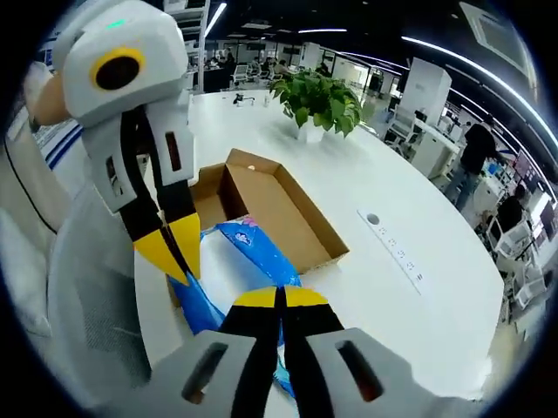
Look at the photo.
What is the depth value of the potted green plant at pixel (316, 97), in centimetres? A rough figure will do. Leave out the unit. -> 56
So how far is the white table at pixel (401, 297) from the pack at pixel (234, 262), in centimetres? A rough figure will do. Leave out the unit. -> 38
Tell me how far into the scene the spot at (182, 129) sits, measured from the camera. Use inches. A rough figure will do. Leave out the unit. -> 4
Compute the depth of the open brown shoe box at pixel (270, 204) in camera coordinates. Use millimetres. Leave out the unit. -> 382
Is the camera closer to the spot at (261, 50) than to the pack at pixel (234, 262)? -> No
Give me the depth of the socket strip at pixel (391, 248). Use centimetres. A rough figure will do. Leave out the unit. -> 40
